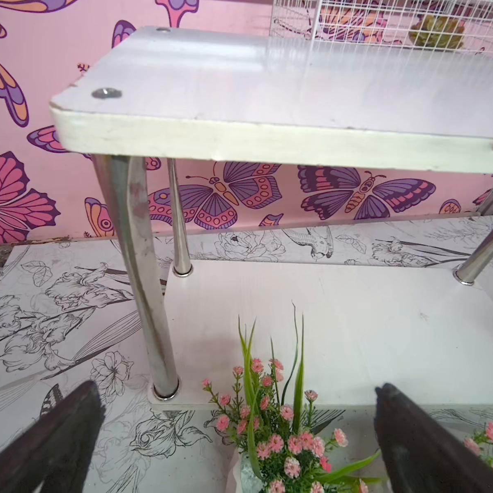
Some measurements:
By how much, and which way, is the metal leg @ x=119, y=170 off to the side of the gripper? In inches, please. Answer: left by 2.1 inches
What's the gripper-frame vertical offset between the gripper's line and the metal leg @ x=119, y=170? In inches, please. Answer: up by 2.3 inches
Does the TCP fall short of the metal leg @ x=119, y=170 after 4 inches along its heading? (yes/no) Answer: no
